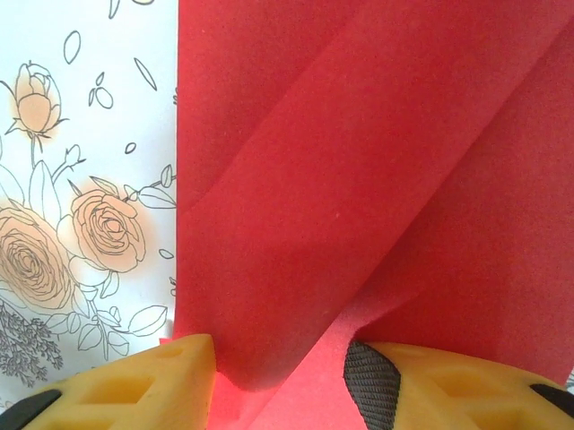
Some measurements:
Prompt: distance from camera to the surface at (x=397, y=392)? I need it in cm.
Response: 7.0 centimeters

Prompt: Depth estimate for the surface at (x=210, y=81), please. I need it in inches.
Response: 3.0 inches

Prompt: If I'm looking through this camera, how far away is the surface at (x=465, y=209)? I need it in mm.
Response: 69 millimeters

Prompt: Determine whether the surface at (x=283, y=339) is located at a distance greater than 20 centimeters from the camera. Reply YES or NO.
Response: NO

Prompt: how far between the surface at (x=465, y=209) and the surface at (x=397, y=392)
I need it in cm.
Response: 3.9 centimeters

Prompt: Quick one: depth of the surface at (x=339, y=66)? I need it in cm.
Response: 6.7 centimeters

